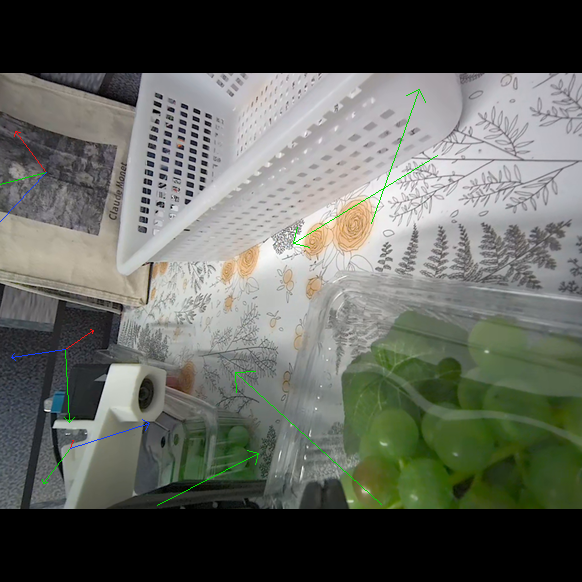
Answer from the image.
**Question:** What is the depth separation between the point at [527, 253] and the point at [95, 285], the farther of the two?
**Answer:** 429 mm

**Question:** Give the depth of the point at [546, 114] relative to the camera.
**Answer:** 166 mm

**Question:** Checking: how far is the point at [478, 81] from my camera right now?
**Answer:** 198 mm

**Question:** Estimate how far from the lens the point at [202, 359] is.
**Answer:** 402 mm

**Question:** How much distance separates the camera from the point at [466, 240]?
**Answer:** 185 mm

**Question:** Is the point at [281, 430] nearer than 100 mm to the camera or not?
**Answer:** No

